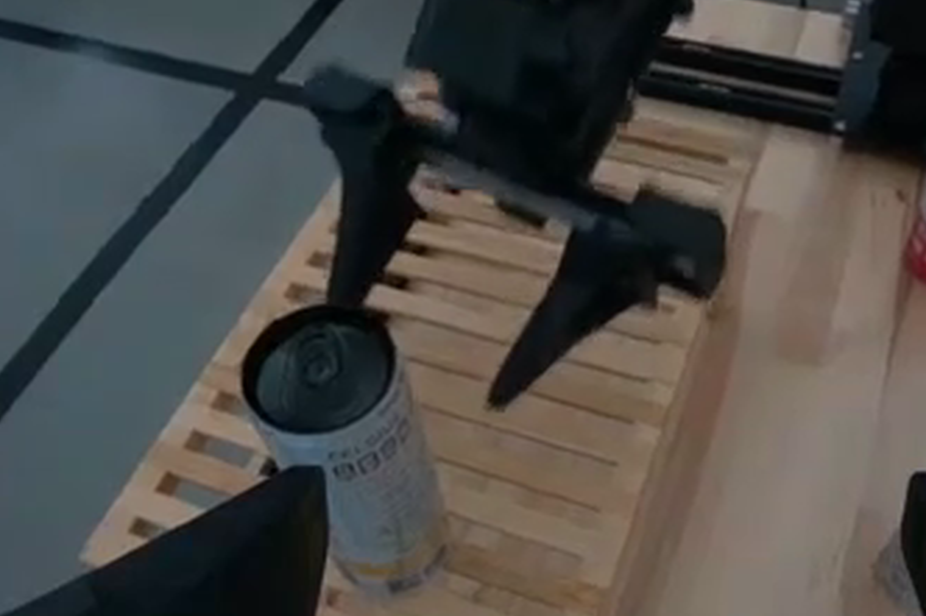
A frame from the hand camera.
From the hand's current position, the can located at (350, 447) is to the left.
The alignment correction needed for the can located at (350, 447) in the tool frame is 8.2 cm left and 7.8 cm down.
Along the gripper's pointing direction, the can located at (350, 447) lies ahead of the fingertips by 18.7 cm.
